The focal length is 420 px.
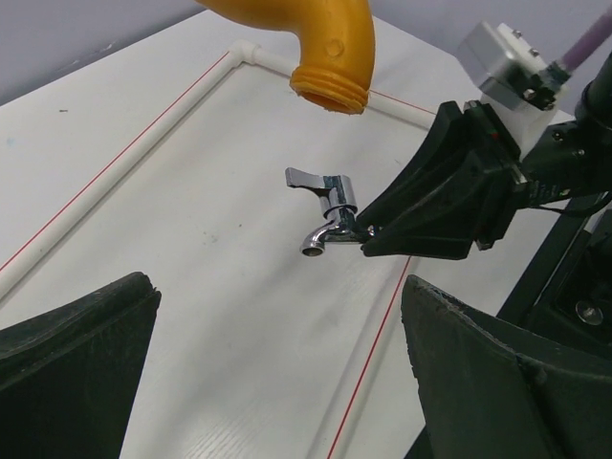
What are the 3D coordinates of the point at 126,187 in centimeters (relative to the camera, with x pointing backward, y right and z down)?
(-52.2, -23.0, -5.3)

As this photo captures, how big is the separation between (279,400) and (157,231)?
241mm

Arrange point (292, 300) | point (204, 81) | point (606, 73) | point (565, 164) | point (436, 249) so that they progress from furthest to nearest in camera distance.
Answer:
point (204, 81)
point (292, 300)
point (436, 249)
point (565, 164)
point (606, 73)

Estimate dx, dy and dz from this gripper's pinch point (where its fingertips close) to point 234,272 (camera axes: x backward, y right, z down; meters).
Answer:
(-0.321, -0.071, 0.030)

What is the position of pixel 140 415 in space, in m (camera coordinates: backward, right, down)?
(-0.376, -0.155, 0.173)

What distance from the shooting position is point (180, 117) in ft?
1.937

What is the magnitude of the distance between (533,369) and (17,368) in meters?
0.091

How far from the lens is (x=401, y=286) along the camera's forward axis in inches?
18.75

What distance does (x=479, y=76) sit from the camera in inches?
9.14

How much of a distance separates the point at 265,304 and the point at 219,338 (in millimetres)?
61

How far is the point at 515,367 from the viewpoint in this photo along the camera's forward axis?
72 mm

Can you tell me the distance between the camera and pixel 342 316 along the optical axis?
453 mm

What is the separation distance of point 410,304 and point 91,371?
96mm

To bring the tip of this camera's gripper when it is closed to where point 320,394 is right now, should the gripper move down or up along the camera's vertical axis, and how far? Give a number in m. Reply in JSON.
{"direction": "down", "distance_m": 0.143}

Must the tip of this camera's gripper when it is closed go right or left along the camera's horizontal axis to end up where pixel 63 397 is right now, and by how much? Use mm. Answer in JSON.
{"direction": "left", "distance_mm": 42}

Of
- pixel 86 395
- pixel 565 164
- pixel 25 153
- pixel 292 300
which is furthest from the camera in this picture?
pixel 25 153

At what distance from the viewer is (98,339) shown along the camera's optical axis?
0.104 m

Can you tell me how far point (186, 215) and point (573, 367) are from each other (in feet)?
1.573

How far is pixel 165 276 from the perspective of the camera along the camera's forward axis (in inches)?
18.06

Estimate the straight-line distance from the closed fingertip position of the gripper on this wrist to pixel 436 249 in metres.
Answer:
0.213

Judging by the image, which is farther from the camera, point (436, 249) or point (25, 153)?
point (25, 153)

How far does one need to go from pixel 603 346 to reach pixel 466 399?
18.63 inches

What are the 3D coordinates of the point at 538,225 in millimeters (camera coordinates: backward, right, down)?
(-555, 306, -6)

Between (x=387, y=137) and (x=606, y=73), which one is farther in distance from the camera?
(x=387, y=137)

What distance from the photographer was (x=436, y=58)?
0.749 meters

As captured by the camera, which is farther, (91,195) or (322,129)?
(322,129)

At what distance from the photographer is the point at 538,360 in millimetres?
75
